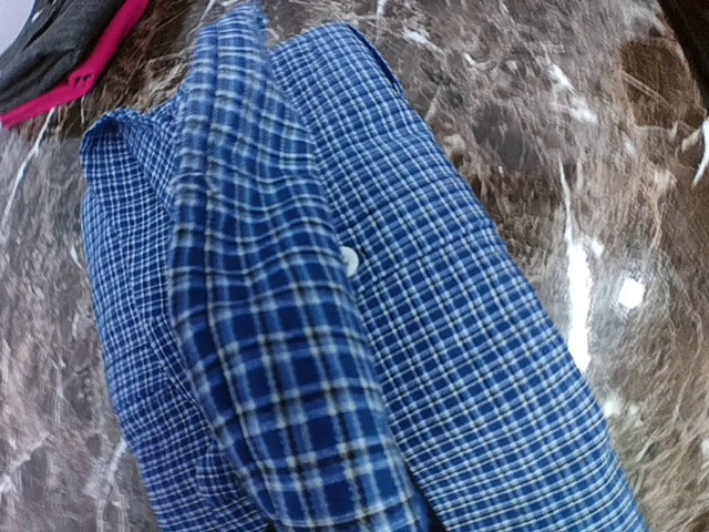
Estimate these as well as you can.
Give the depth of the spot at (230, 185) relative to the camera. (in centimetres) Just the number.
10.9
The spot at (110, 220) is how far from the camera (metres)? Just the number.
0.177
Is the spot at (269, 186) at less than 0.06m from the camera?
No.
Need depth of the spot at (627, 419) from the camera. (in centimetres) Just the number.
13.0
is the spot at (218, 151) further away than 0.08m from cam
Yes.
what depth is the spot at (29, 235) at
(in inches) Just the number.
9.7
